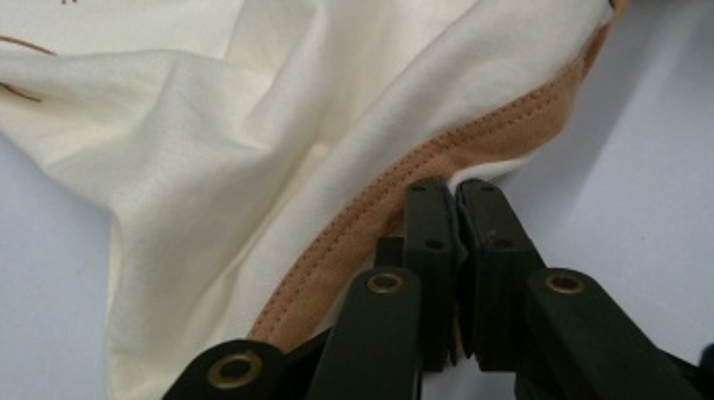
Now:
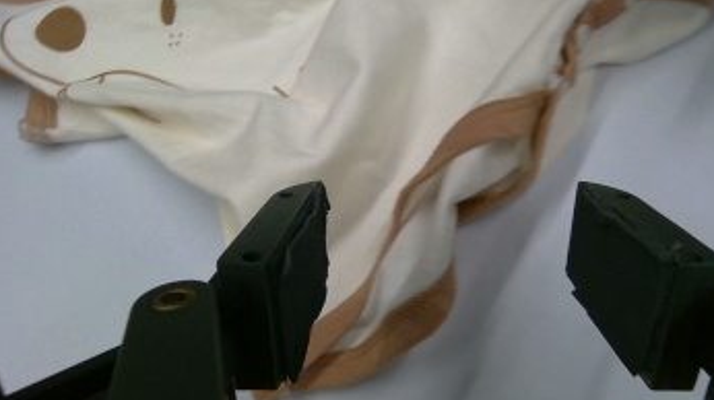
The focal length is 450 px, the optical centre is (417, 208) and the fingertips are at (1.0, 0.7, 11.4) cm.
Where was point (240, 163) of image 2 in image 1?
[136, 157]
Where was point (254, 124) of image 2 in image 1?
[164, 96]
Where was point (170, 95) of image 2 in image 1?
[40, 61]
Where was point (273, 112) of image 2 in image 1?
[194, 78]
